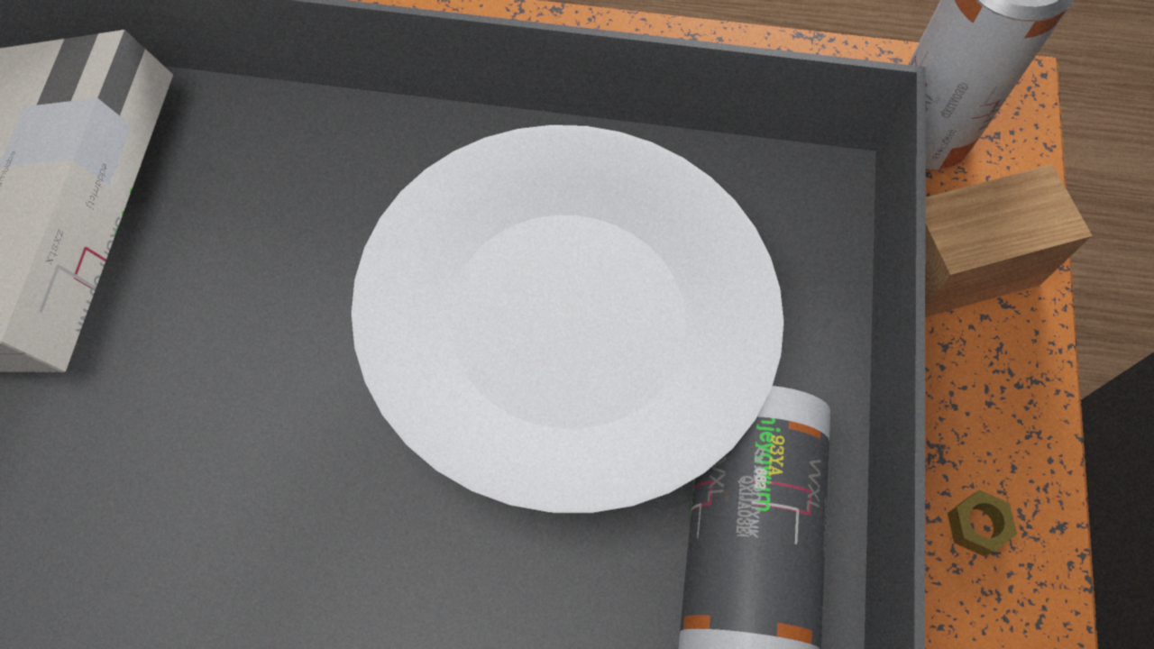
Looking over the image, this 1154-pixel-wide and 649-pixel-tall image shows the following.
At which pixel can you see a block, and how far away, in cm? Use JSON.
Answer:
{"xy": [998, 238], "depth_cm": 47.6}

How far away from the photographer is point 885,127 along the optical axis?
1.760ft

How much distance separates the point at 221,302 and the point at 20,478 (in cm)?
12.8

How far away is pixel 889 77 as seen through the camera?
19.60 inches

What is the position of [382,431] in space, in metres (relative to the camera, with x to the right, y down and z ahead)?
(-0.098, 0.054, 0.492)

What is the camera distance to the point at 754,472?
424mm

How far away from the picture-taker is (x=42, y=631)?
454 millimetres

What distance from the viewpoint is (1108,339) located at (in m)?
1.497

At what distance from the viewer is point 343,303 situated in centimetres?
51.9

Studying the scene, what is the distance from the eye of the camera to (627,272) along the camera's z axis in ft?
1.566

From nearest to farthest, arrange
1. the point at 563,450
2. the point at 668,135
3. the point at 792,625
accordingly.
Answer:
the point at 792,625, the point at 563,450, the point at 668,135

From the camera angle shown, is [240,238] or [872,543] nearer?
[872,543]

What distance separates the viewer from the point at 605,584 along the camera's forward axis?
0.464 meters

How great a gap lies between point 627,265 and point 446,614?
187 mm

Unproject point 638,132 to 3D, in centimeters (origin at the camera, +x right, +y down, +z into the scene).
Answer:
(3.6, -11.0, 56.2)

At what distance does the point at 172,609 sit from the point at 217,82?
30.0 cm

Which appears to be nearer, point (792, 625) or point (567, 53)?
point (792, 625)

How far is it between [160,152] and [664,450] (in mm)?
338

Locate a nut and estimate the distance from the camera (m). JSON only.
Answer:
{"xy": [995, 514], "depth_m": 0.473}
